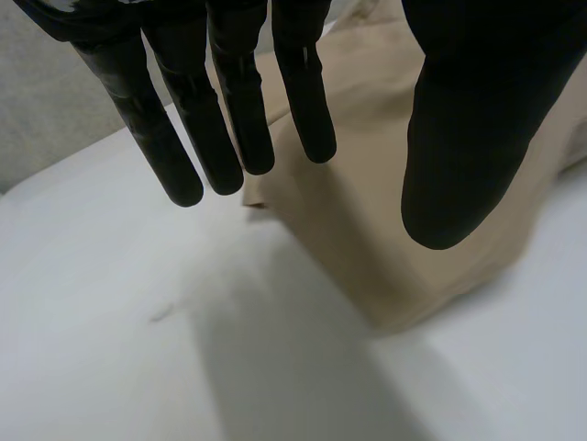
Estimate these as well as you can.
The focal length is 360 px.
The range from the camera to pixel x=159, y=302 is 243 mm.
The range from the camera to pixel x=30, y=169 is 663 mm.
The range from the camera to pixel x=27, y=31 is 576 mm.
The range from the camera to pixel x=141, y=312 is 240 mm.
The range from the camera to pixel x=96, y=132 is 679 mm.
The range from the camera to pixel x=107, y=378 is 208 mm.
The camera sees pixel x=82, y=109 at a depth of 653 mm.
